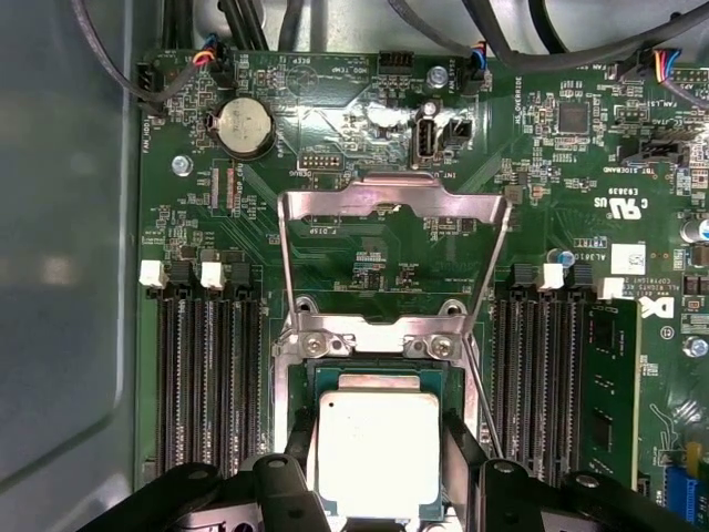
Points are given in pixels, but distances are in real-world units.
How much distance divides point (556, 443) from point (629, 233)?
3.30 inches

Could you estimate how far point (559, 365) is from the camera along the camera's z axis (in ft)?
0.53

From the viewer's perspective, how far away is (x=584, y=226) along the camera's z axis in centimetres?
16.5

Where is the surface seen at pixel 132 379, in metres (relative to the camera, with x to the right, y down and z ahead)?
(-0.081, 0.039, 0.161)

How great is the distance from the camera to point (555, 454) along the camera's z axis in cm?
16.1

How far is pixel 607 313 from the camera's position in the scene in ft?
0.48

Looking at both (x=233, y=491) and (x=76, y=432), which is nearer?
(x=233, y=491)

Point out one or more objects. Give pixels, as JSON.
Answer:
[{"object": "thin wire locking lever", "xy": [479, 388]}, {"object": "cpu cover", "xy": [377, 194]}]

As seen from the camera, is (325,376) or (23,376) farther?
(325,376)

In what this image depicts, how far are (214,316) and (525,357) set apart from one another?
0.12 m

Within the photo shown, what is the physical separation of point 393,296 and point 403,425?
0.05 m

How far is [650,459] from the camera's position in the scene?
16.6 cm

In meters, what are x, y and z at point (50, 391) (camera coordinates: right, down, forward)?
(-0.084, 0.033, 0.121)

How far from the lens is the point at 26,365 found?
0.365 feet

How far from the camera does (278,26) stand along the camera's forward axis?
0.588ft

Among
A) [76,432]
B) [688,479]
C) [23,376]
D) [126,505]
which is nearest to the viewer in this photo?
[126,505]

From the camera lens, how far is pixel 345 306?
0.16 meters

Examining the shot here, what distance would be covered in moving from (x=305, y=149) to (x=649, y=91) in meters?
0.13
